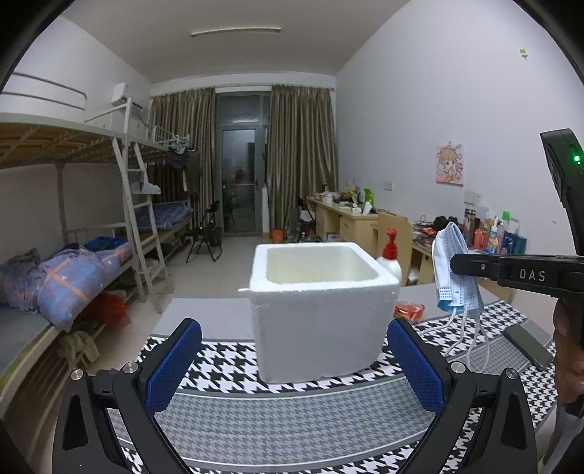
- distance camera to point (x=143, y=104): 2.61 m.
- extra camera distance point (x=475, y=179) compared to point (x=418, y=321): 0.64 m.
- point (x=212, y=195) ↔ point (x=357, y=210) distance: 2.57 m.
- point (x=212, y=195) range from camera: 3.58 m.
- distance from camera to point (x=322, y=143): 3.57 m.
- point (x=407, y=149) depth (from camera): 1.79 m.
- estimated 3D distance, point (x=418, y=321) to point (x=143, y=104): 4.57 m.
